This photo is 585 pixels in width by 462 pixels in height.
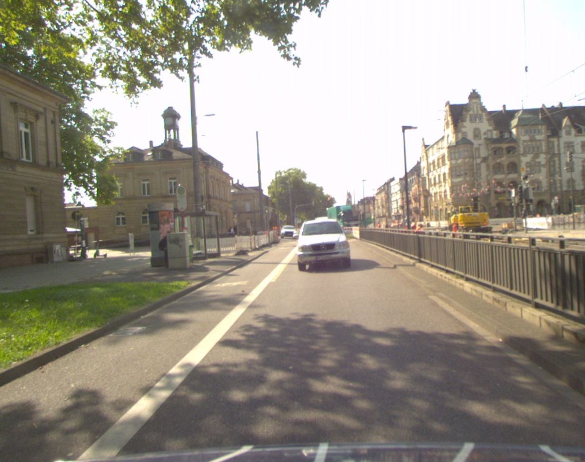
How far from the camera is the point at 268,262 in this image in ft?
69.4

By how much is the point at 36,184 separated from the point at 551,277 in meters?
25.6

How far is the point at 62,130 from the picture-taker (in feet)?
87.7

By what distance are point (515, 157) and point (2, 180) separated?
77.8 meters

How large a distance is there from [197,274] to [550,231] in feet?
84.6

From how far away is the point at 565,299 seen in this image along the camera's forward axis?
4.57 meters

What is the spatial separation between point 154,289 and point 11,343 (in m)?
5.18

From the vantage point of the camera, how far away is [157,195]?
177 ft

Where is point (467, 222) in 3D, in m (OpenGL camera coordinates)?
(15.71, 0.81, -36.94)

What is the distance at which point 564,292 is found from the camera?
4576 millimetres

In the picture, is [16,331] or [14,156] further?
[14,156]

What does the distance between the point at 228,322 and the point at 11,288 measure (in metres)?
10.1

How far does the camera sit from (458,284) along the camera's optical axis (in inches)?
337

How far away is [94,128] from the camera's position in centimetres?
3599

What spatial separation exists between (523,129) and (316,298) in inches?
3188

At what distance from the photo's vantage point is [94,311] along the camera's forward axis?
28.8 feet

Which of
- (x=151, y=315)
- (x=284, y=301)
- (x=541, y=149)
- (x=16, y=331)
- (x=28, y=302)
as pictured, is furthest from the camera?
(x=541, y=149)

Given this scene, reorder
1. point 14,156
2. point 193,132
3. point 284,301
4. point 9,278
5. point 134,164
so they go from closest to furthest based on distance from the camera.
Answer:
point 284,301 → point 9,278 → point 14,156 → point 193,132 → point 134,164

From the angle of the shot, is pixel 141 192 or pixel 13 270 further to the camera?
pixel 141 192

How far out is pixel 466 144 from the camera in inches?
3048

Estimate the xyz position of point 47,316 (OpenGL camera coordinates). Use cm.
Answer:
(-474, -167, -886)

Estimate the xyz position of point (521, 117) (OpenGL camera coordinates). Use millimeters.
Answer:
(42640, 20963, -76171)

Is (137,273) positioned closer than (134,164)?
Yes
